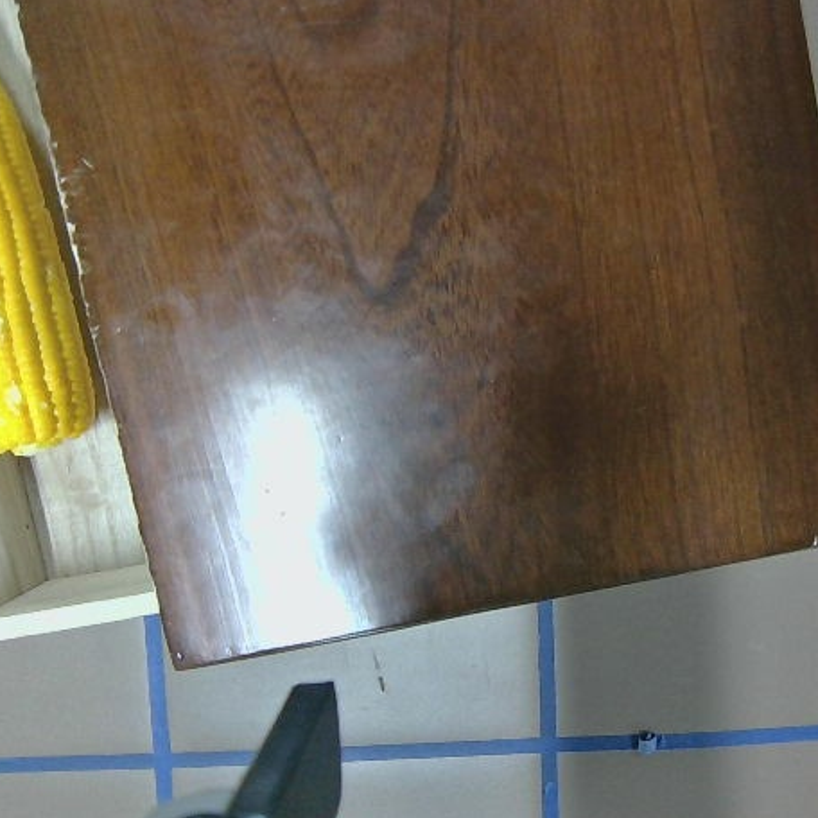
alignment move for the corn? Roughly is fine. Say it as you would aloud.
left by twenty-one centimetres and up by six centimetres

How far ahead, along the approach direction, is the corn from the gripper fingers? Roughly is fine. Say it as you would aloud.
seventeen centimetres

